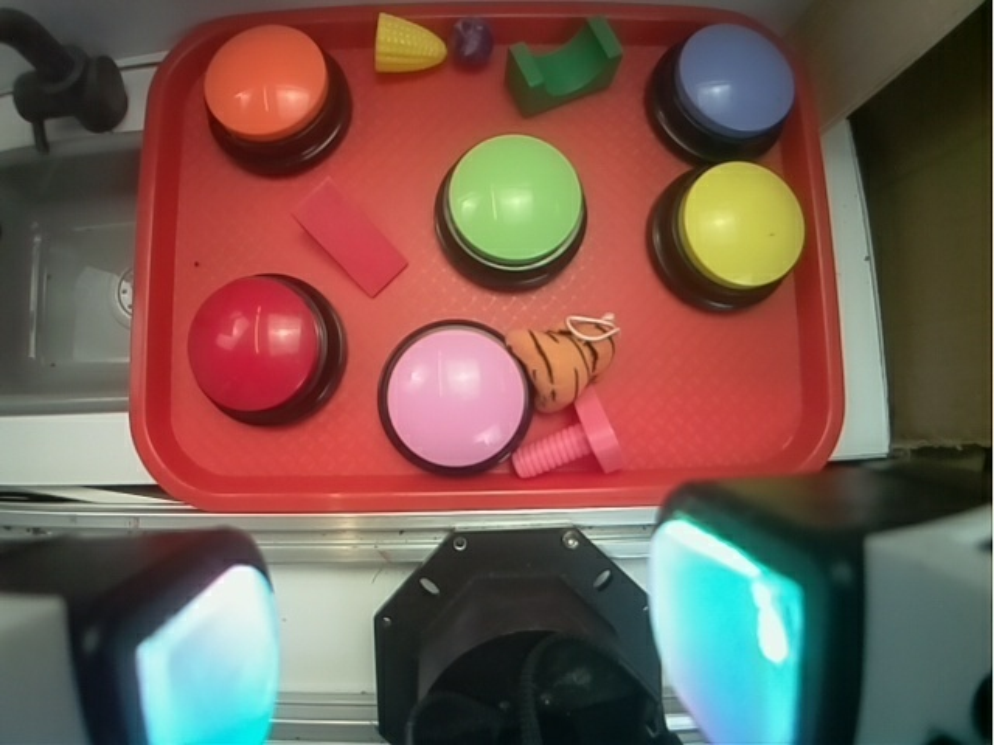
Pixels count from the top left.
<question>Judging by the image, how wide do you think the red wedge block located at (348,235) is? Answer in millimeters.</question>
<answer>About 31 millimeters, judging by the image.</answer>
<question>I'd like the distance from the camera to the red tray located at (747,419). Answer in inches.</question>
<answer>I'd estimate 11.5 inches.</answer>
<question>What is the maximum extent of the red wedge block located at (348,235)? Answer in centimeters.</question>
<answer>Estimated 6.4 centimeters.</answer>
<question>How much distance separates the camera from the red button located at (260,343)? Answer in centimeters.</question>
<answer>26.1 centimeters from the camera.</answer>
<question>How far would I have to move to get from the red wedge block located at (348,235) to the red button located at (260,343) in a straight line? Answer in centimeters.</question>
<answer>I get 7.8 centimeters.</answer>
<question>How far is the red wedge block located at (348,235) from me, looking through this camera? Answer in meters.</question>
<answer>Estimated at 0.285 meters.</answer>
